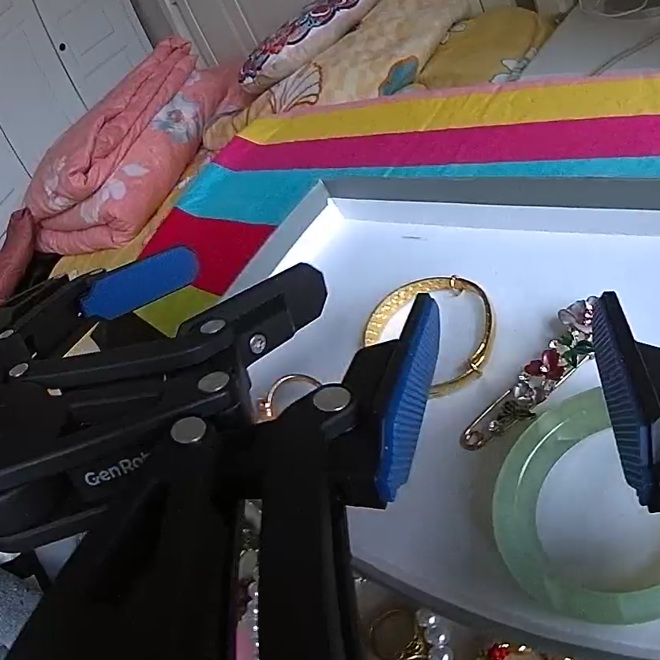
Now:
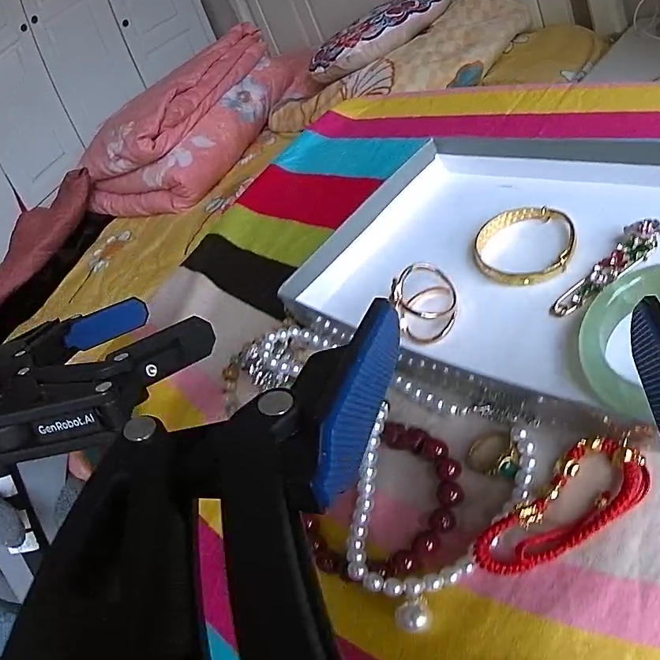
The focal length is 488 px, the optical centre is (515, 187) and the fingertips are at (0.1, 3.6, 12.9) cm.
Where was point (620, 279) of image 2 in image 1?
[553, 402]
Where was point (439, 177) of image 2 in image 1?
[333, 226]
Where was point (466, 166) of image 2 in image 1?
[364, 211]
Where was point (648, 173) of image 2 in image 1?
[599, 216]
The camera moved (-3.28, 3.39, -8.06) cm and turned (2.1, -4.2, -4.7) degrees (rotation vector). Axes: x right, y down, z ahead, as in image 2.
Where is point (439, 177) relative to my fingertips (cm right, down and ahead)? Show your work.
In image 1: (333, 226)
Lens distortion: too large to triangulate
Depth ≈ 36.5 cm
Right of the camera = (x − centre x) × depth / focal length = (439 − 515) × 36.5 / 488 = -5.7 cm
Down from the camera = (y − centre y) × depth / focal length = (177 − 187) × 36.5 / 488 = -0.7 cm
Offset = (right, down, depth) − fingertips = (-5.7, -0.7, 36.5) − (0.1, 3.6, 12.9) = (-5.8, -4.3, 23.6) cm
If I closed now, would that point be between the fingertips? no
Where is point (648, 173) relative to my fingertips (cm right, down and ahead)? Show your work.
In image 1: (599, 216)
Lens distortion: small
Without the rotation = (599, 216) rotated by (-2.1, 4.2, 4.7) degrees = (633, 243)
Parallax in y = 243 − 173 = 70 px
Pixels from centre = 243 − 187 = 56 px
Depth = (focal length × move down − pixels from centre × move ahead) / parallax = (488 × 3.39 − 56 × (-8.06)) / 70 = (1654.32 − (-451.36)) / 70 = 2105.68 / 70 = 30.1 cm
Right of the camera ≈ 8.4 cm
Down from the camera ≈ -0.9 cm
Offset = (right, down, depth) − fingertips = (8.4, -0.9, 30.1) − (0.1, 3.6, 12.9) = (8.3, -4.5, 17.2) cm
If I closed now, would that point be between the fingertips? no
